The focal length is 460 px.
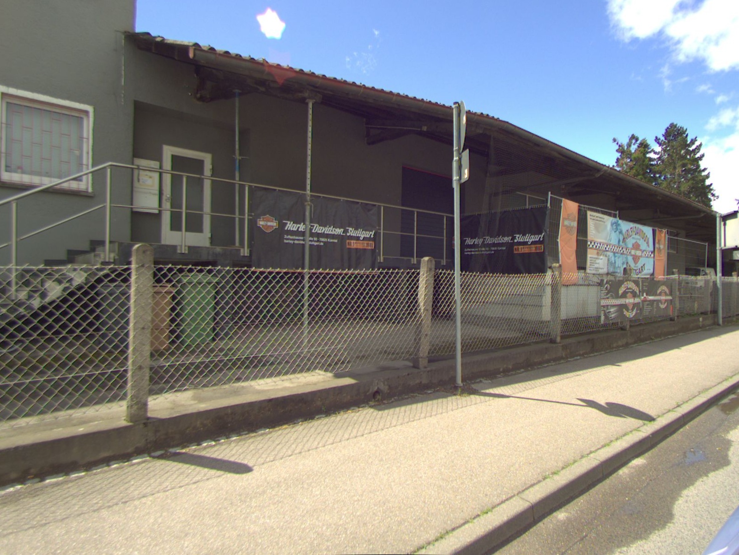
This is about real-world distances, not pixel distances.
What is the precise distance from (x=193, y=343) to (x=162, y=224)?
2972mm

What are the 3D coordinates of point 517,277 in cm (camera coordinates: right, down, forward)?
(319, 0, 971)

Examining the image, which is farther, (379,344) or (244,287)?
(244,287)

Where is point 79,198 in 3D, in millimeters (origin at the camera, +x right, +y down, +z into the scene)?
(-4726, -1243, 7718)

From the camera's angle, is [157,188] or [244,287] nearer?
[157,188]

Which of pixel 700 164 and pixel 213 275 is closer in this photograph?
pixel 213 275

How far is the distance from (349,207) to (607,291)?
5127 millimetres

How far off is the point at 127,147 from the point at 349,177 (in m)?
4.82

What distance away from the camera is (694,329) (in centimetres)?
1160

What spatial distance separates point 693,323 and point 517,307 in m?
5.78

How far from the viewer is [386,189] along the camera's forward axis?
39.0ft

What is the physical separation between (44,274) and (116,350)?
2072 millimetres

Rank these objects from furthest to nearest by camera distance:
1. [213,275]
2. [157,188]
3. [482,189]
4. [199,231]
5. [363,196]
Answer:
[482,189], [363,196], [199,231], [157,188], [213,275]

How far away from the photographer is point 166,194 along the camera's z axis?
1046 centimetres

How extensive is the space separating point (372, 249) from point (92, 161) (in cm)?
615

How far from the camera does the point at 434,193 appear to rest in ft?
44.2

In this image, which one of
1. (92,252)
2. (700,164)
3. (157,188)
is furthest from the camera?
(700,164)

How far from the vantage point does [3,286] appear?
7.02 meters

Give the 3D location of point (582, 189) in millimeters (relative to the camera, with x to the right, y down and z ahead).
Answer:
(8131, -3212, 17071)

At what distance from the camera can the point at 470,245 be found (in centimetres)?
1062

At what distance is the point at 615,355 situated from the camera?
303 inches

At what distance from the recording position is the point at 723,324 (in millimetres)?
12847

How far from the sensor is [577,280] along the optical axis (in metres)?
9.94
